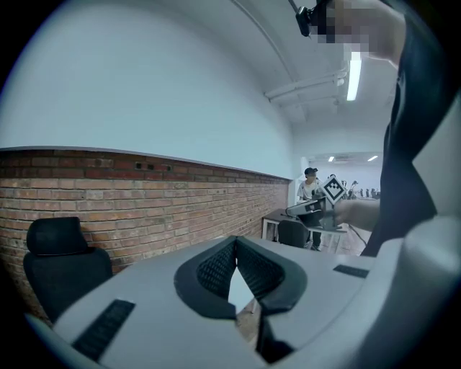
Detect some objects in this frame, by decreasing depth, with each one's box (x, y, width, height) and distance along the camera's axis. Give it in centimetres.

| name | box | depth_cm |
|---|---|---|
| grey desk | [261, 208, 39, 31] | 171.2 |
| black office chair | [278, 221, 31, 27] | 129.1 |

